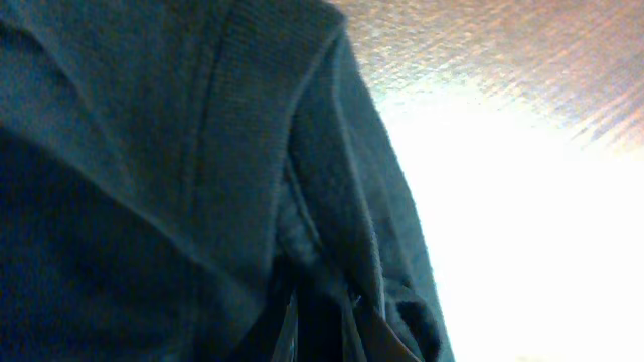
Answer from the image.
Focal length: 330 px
- Of point (618,168) and point (434,155), which has the smaller depth?
- point (434,155)
- Based on this photo, what's the distance between point (219,296) and point (434,155)? Round it.
- 4 inches
- Relative to the camera, is point (458,312) farther off than point (172,227)?
- yes
- how far is point (172,227) from point (481,69) in real life
Round it.
- 6 inches
- Point (132,236) and point (481,69): which of them is farther from the lens?
- point (481,69)
- From this vantage point, how far off is point (219,296)? Round it.
- 5 inches
